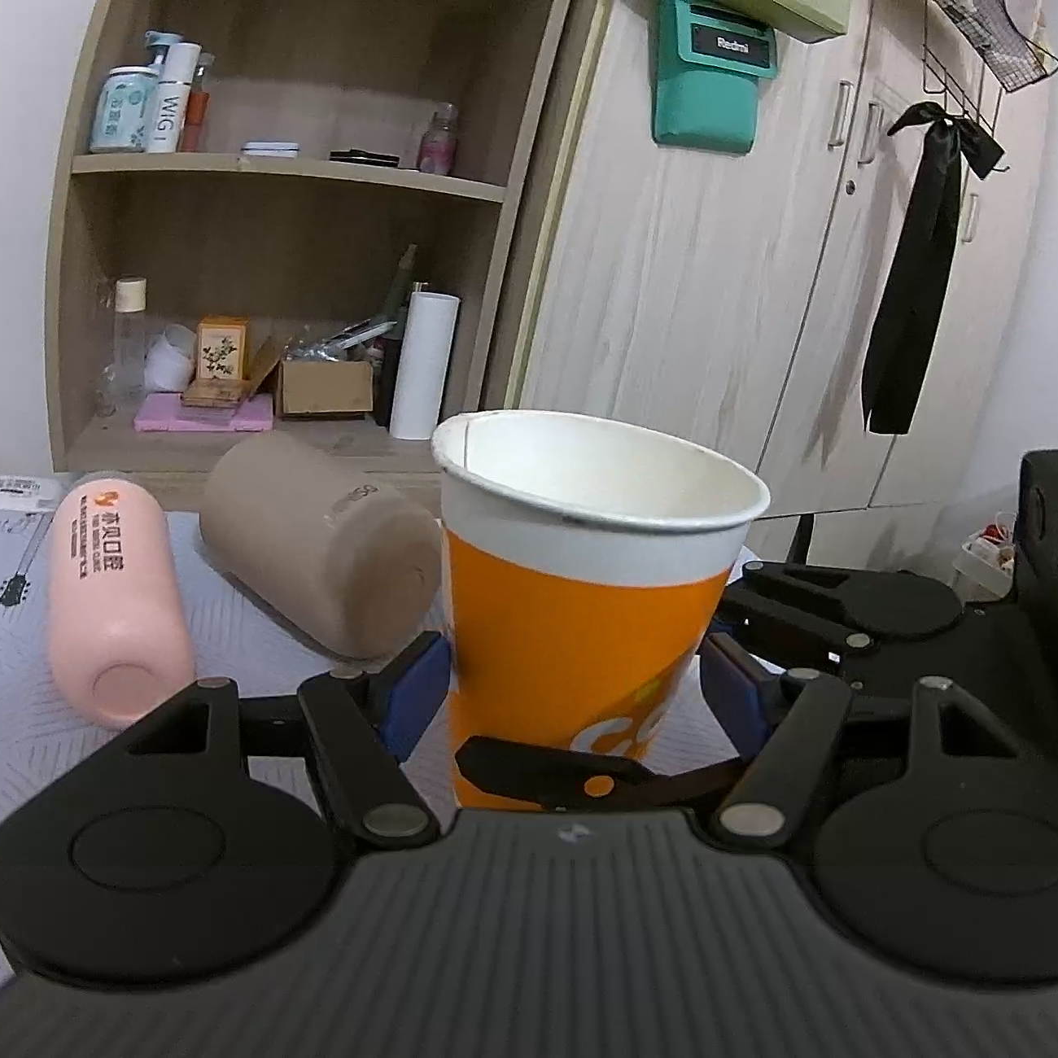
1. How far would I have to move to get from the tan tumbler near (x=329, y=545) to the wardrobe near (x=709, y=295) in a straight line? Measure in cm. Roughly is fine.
58 cm
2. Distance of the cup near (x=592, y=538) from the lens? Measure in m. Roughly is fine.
0.11 m
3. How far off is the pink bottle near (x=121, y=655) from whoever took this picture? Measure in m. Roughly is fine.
0.16 m
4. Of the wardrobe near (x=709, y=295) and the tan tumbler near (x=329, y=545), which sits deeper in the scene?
the wardrobe
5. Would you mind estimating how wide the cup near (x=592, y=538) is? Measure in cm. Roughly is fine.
6 cm
